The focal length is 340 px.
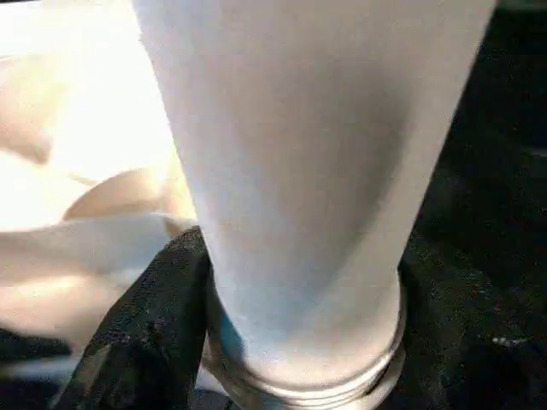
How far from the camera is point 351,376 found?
7.9cm

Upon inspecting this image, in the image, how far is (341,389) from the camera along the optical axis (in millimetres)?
79

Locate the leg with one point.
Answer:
(308, 171)

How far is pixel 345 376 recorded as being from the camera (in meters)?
0.079
